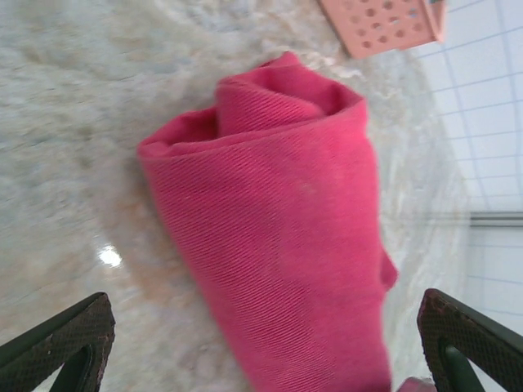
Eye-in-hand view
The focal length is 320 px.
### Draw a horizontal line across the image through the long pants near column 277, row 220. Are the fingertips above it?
No.

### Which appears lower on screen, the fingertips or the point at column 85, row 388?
The point at column 85, row 388.

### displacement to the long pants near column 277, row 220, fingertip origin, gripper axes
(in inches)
0.2 inches right, then 0.2 inches up, then 1.7 inches forward.

